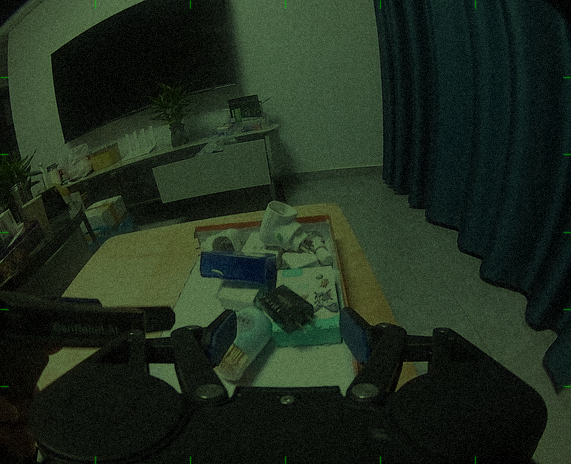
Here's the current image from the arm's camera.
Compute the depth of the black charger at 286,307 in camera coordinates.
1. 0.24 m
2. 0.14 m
1. 0.24 m
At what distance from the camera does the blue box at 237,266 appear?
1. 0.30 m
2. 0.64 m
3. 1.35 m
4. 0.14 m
1. 0.30 m
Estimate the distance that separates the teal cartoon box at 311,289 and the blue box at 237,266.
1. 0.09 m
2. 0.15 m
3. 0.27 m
1. 0.09 m
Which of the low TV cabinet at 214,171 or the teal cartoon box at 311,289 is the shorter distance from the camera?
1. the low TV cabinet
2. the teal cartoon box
2. the teal cartoon box
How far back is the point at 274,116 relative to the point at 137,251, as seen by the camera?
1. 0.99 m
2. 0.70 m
1. 0.99 m
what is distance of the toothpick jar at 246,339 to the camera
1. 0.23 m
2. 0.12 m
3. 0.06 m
1. 0.23 m
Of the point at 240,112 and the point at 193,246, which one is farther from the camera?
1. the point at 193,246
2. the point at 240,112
2. the point at 240,112
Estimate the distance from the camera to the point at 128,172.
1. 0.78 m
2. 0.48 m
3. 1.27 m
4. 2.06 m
3. 1.27 m
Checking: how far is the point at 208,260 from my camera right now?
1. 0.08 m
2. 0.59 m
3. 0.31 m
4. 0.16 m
3. 0.31 m
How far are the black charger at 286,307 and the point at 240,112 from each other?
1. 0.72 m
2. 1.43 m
2. 1.43 m
